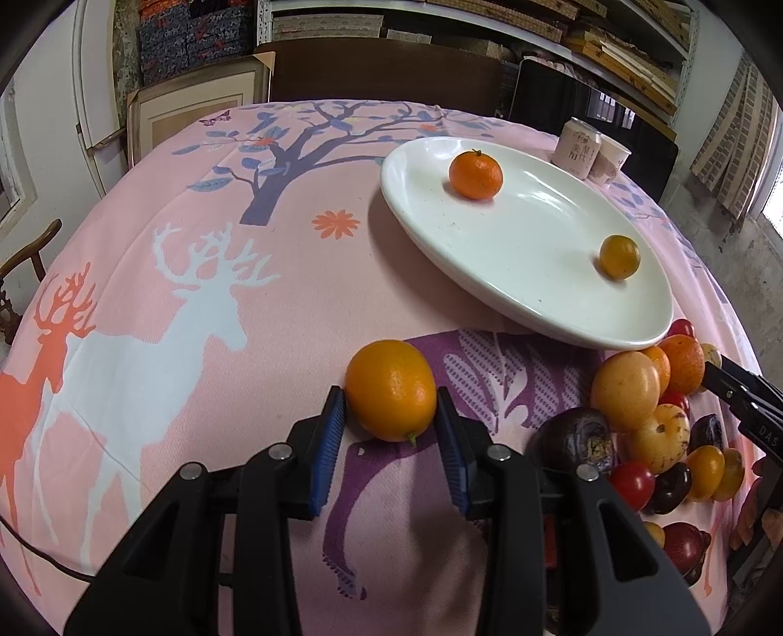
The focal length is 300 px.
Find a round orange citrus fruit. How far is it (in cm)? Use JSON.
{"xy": [390, 390], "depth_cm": 10.2}
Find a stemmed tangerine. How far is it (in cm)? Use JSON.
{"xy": [476, 175], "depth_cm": 20.9}
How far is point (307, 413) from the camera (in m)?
0.123
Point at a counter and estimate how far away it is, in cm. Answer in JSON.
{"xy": [146, 273], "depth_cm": 14.8}
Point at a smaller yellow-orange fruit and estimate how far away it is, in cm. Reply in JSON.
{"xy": [619, 256], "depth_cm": 17.9}
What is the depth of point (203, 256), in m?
0.169
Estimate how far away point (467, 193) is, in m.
0.223
